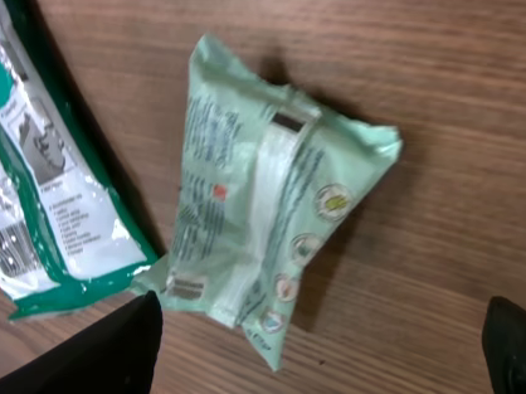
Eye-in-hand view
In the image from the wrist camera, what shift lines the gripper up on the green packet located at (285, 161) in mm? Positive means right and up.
(-12, +17)

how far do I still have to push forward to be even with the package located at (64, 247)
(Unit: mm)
123

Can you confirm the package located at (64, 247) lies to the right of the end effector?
no

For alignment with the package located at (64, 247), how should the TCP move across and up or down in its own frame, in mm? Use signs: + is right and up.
(-151, -70)

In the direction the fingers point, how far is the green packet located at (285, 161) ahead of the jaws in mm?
51

